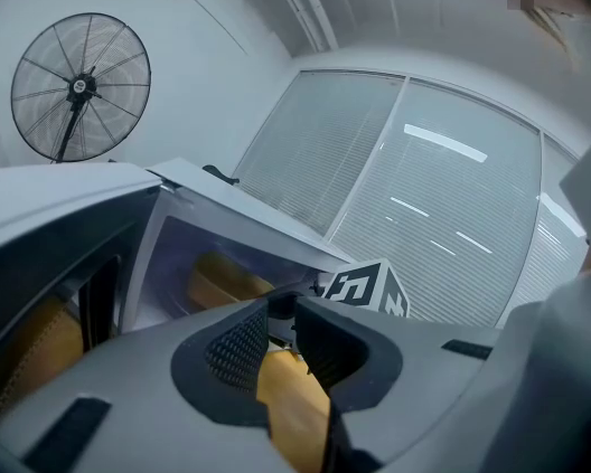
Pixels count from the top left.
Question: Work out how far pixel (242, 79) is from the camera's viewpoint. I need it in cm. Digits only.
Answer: 112.5

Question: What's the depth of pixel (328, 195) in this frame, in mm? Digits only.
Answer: 1050

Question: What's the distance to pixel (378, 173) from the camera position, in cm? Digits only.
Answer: 91.8

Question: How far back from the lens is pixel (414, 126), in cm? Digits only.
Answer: 83.4

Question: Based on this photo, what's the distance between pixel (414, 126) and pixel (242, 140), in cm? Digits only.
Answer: 142.7

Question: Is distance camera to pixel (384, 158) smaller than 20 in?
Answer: No

